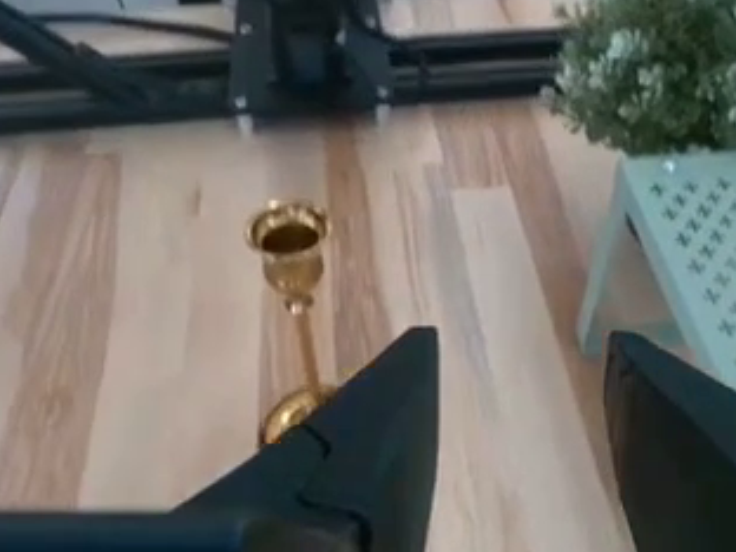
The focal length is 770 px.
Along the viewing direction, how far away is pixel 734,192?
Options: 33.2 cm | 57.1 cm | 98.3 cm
33.2 cm
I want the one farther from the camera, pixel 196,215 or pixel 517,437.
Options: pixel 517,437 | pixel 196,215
pixel 196,215
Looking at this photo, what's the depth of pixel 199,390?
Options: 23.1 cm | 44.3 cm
44.3 cm
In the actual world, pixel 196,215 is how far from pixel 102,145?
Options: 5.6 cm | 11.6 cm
11.6 cm
